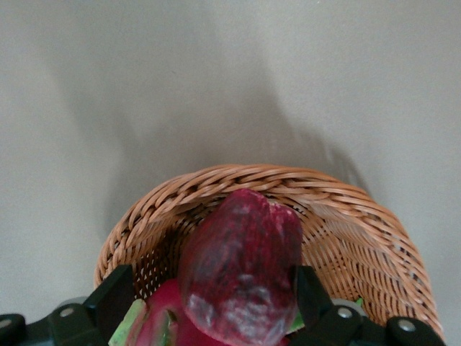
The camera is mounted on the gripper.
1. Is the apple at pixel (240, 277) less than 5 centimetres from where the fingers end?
yes
